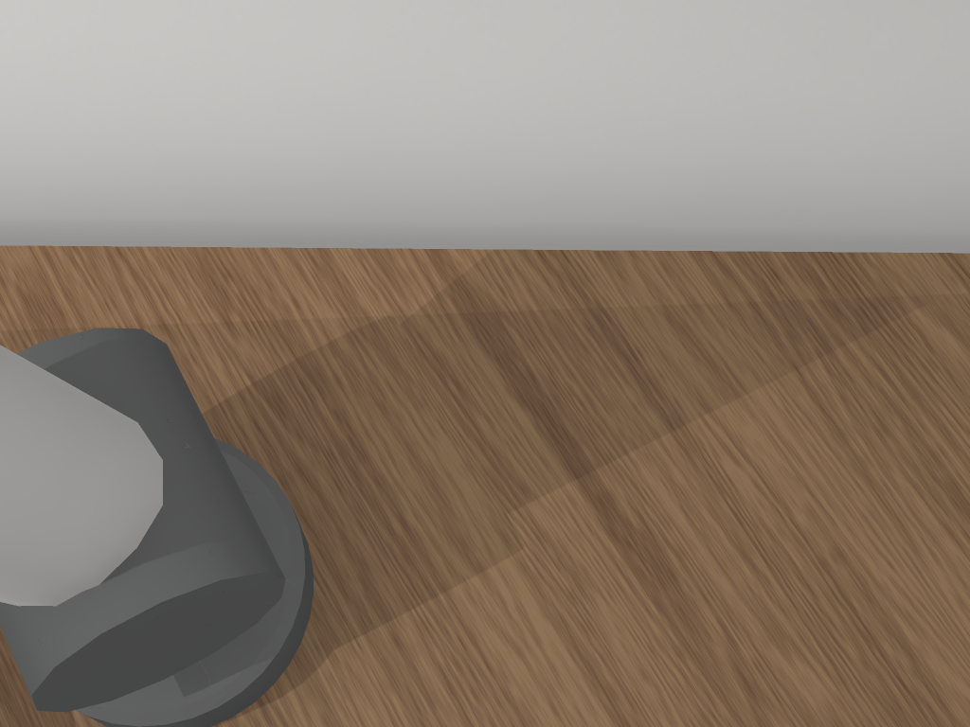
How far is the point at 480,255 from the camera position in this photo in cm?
60.1

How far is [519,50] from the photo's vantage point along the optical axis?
0.166 m

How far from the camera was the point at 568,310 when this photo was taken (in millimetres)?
592

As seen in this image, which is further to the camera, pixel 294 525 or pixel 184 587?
pixel 294 525

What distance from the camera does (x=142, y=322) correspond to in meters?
0.591

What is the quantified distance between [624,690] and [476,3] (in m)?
0.411

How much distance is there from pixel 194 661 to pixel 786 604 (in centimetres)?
21.8

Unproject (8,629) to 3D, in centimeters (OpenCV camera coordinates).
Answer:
(-13.6, 7.6, 42.4)

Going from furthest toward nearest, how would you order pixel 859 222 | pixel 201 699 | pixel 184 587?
1. pixel 201 699
2. pixel 184 587
3. pixel 859 222

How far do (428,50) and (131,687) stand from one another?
13.71 inches

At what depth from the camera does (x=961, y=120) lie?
19.0cm

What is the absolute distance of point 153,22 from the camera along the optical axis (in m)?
0.152

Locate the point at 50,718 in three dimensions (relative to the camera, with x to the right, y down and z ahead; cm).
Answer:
(-15.7, 12.9, 53.5)

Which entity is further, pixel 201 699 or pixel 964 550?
pixel 964 550

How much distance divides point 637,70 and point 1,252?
18.96 inches

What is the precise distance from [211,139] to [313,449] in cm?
41.7

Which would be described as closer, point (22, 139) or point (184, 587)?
point (22, 139)

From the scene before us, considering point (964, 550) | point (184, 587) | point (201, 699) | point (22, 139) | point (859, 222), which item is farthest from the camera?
point (964, 550)

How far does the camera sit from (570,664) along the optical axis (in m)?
0.541

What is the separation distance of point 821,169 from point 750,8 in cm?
2.5

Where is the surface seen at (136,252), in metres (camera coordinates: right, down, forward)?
(-0.142, -0.045, 0.603)

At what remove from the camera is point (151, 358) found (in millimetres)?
453

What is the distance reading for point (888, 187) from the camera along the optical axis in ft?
0.639
